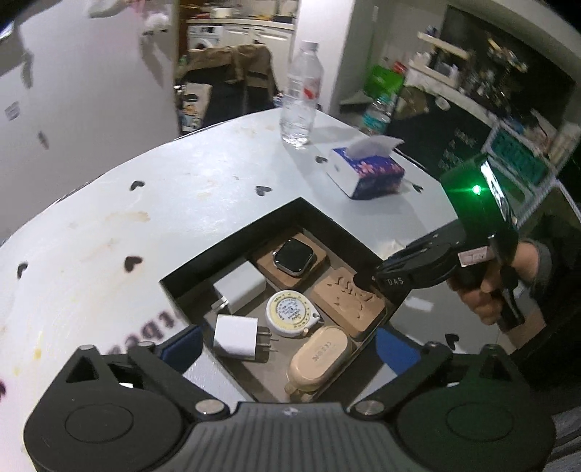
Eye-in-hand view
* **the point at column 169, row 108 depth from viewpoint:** 0.94 m.
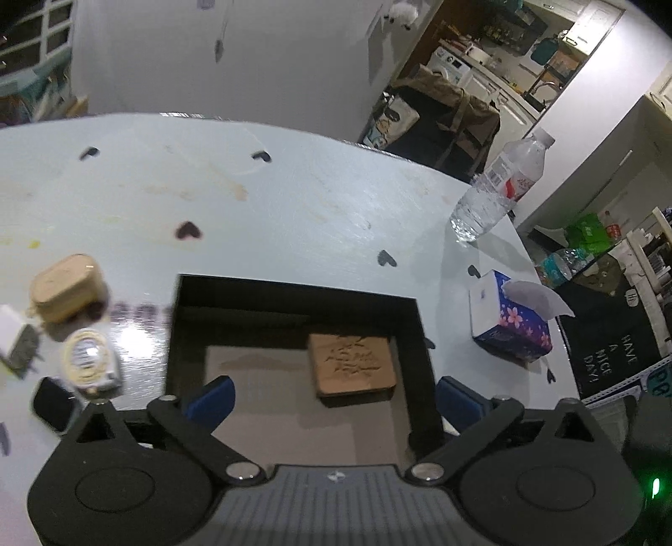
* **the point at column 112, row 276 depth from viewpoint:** 0.24 m.
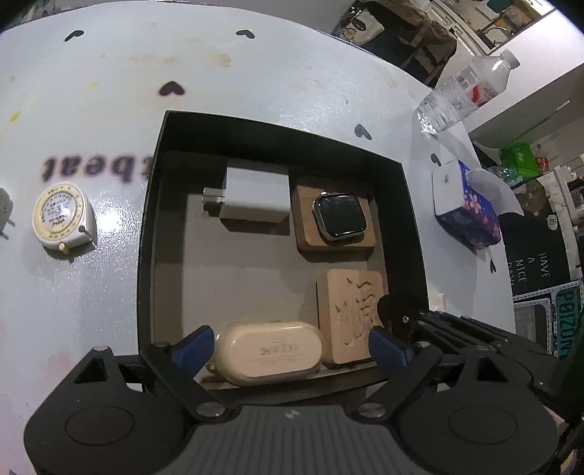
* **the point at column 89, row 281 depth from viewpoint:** 0.16 m.
